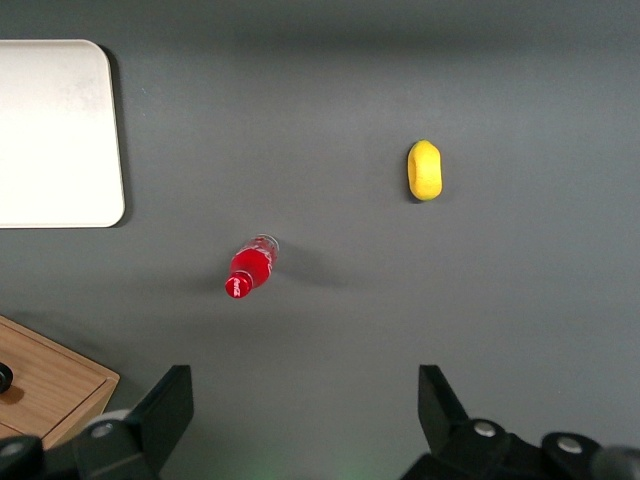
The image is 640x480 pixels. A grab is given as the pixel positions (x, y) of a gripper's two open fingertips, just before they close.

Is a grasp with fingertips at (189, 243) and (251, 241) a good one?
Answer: No

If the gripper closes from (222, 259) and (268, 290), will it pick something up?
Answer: Yes

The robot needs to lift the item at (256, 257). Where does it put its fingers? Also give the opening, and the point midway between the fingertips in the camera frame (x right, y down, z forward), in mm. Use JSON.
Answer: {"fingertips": [[218, 263], [270, 286]], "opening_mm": 66, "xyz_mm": [-93, 40, 452]}

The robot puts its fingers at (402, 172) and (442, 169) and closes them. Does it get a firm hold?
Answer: Yes

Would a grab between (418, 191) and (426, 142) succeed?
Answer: No

